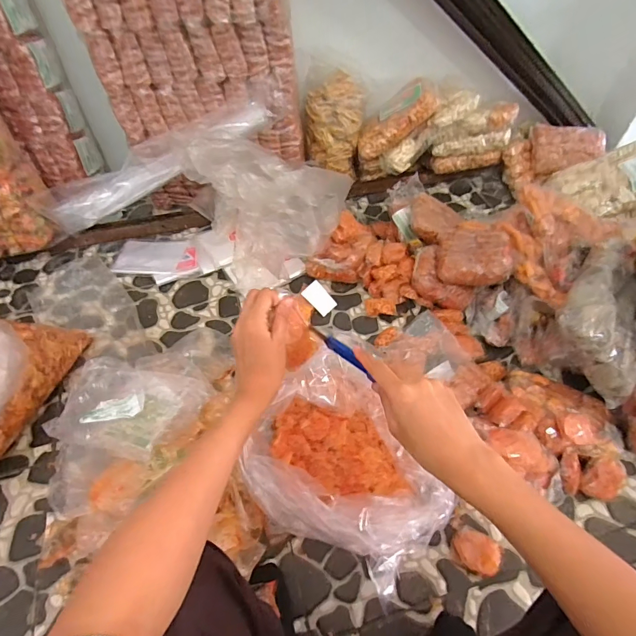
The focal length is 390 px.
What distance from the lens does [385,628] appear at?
0.586m

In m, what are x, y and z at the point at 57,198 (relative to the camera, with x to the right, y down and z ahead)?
(-0.683, -0.313, 1.032)

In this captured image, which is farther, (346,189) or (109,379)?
(346,189)

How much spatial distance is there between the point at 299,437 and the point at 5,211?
31.76 inches

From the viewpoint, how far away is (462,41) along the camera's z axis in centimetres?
103.2

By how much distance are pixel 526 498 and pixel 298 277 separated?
76.2 centimetres

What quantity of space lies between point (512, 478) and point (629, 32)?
131.4 centimetres

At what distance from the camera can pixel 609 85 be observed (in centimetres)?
112.1

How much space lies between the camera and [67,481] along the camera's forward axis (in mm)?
630

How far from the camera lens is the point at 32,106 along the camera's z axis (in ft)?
2.929

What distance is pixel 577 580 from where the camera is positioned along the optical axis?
0.857ft

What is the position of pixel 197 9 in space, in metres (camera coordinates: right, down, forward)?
(-0.246, -0.629, 0.801)

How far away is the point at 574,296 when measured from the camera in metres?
0.688

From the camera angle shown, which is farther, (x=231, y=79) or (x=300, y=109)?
(x=300, y=109)

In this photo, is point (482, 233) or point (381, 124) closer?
point (482, 233)

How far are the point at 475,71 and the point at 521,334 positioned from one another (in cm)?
76.0

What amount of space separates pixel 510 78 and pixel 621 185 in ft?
1.349

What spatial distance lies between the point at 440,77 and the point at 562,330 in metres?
0.822

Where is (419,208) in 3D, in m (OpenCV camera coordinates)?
(0.253, -0.271, 0.973)

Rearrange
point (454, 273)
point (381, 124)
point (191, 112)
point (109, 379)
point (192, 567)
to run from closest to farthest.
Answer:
point (192, 567) < point (109, 379) < point (454, 273) < point (191, 112) < point (381, 124)

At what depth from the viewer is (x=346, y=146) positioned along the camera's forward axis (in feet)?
3.616

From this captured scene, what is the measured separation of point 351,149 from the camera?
3.652 ft

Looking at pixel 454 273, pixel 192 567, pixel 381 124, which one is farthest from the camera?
pixel 381 124
